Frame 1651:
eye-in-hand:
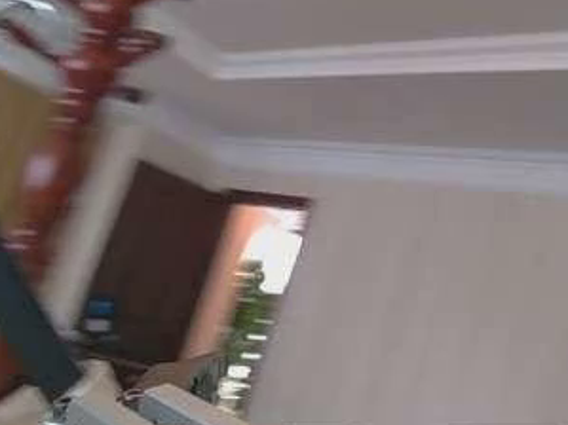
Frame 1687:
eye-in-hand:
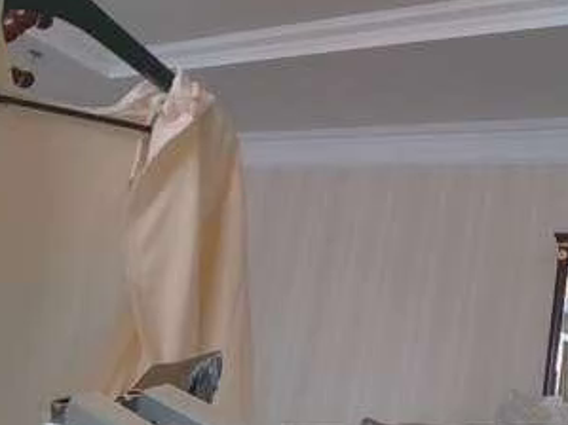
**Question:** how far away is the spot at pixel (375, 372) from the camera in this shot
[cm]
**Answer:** around 404 cm

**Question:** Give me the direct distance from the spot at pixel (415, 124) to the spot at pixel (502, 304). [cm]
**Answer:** around 117 cm

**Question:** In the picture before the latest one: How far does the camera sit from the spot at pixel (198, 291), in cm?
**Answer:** around 572 cm

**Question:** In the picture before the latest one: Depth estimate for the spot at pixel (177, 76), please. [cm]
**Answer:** around 484 cm

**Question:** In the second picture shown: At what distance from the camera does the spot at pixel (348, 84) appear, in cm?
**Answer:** around 384 cm

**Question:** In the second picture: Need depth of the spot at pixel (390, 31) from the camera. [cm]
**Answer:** around 329 cm

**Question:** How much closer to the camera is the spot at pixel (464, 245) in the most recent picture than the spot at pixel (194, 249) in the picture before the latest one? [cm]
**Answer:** 174 cm

